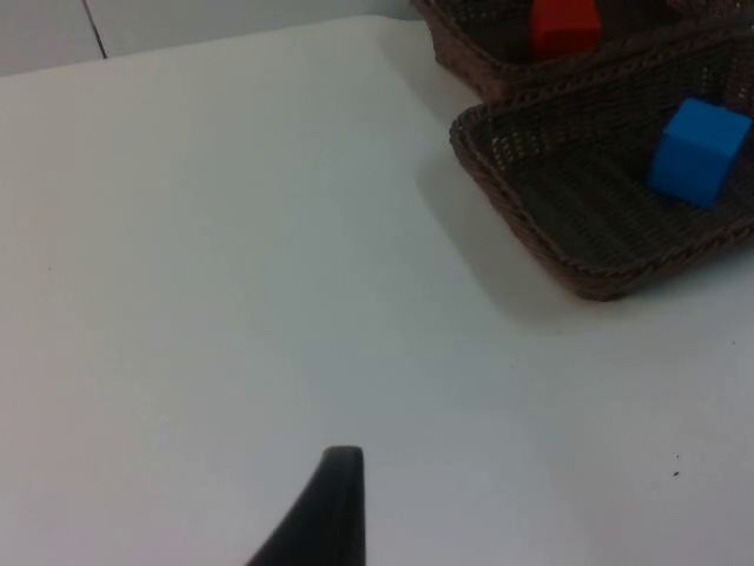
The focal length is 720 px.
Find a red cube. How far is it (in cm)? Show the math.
Pixel: (567, 28)
Edge pixels: (531, 30), (600, 30)
Span in the image = 600 - 531 = 69 px
Physical span ≈ 5.5 cm
Depth = focal length × physical span / span in the image = 720 × 5.5 / 69 = 57.4 cm
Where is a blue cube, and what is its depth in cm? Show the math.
Pixel: (705, 135)
Edge pixels: (679, 197), (716, 107)
Span in the image = √((716 - 679)² + (197 - 107)²) = 97 px
Physical span ≈ 6.8 cm
Depth = focal length × physical span / span in the image = 720 × 6.8 / 97 = 50.5 cm
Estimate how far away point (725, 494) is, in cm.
40.9
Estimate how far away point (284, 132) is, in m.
0.636
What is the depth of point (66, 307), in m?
0.517
